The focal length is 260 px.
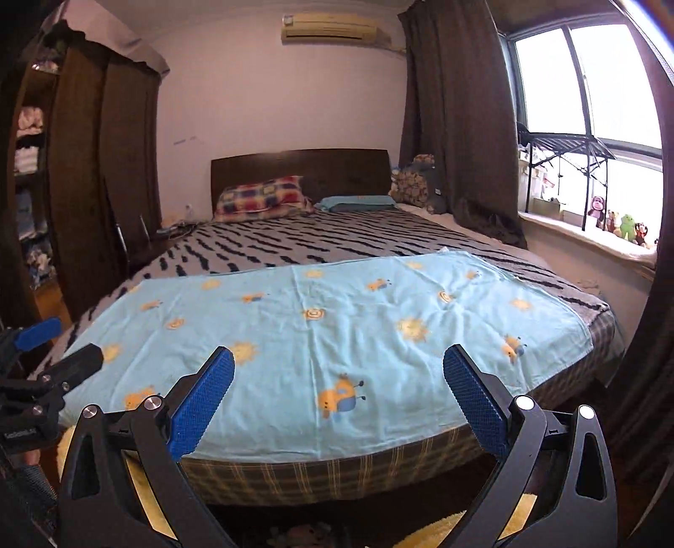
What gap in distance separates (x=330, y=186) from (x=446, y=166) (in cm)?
92.9

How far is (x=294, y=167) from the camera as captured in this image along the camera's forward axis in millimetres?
1894

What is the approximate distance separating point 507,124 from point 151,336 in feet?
5.189

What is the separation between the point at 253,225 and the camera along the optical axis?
4.897ft

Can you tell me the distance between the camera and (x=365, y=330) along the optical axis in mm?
415

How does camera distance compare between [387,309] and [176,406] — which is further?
[387,309]

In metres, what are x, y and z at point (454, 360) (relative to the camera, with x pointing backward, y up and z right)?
(-0.100, -0.036, 0.051)

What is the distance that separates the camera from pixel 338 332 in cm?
42.0

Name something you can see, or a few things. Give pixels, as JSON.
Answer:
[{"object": "dark wardrobe", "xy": [105, 177]}]

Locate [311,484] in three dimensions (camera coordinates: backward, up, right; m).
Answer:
(-0.258, -0.267, -0.031)

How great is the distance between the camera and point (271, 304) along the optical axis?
1.755ft

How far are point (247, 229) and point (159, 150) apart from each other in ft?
4.352

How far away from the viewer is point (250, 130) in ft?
5.810

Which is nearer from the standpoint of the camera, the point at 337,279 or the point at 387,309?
the point at 387,309

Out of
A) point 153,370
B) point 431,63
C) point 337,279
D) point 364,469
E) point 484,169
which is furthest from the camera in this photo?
point 431,63

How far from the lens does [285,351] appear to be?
15.18 inches

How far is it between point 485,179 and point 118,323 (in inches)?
63.50

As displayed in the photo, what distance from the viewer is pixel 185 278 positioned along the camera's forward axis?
0.699 meters
